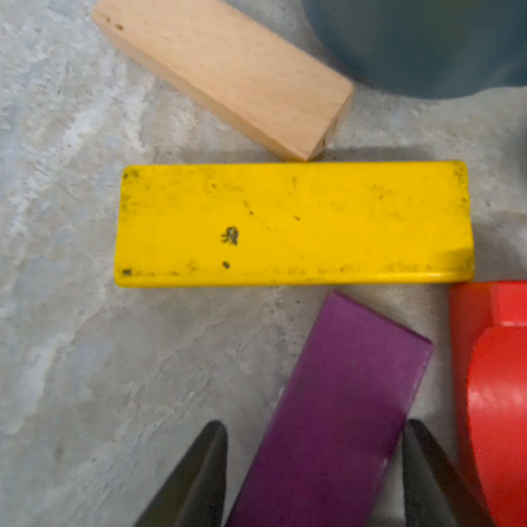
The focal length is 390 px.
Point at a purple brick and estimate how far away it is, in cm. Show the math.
Pixel: (330, 440)
Edges: (273, 415), (386, 466)
Span in the image = sqrt((386 - 273)^2 + (466 - 415)^2) = 124 px
Real span: about 2.9 cm
Depth = focal length * real span / span in the image = 390 * 2.9 / 124 = 9.1 cm
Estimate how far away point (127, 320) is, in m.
0.108
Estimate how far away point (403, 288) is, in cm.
10.8
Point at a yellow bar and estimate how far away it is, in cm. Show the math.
Pixel: (275, 224)
Edges: (118, 226), (470, 221)
Span in the image = sqrt((470 - 118)^2 + (226 - 221)^2) = 352 px
Real span: about 8.8 cm
Depth = focal length * real span / span in the image = 390 * 8.8 / 352 = 9.8 cm
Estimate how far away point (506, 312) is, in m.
0.081
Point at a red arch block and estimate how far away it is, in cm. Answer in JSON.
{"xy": [526, 329], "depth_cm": 8.4}
